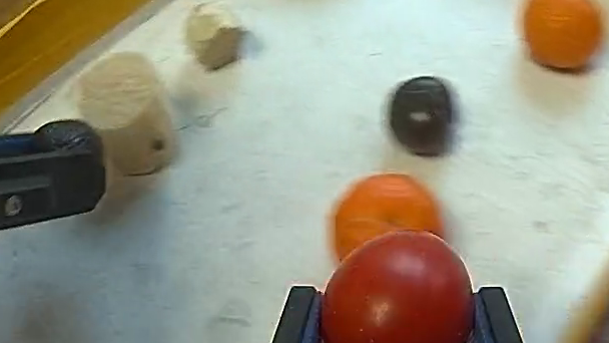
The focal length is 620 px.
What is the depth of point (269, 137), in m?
0.228
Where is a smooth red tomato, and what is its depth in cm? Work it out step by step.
Pixel: (398, 302)
Opposite edges: (321, 310), (473, 310)
Span in pixels = 473 - 321 = 152 px
Physical span ~ 2.8 cm
Distance from the camera = focal length * physical span / span in pixels = 620 * 2.8 / 152 = 11.4 cm
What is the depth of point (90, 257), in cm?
19.6
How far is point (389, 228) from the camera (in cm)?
17.3
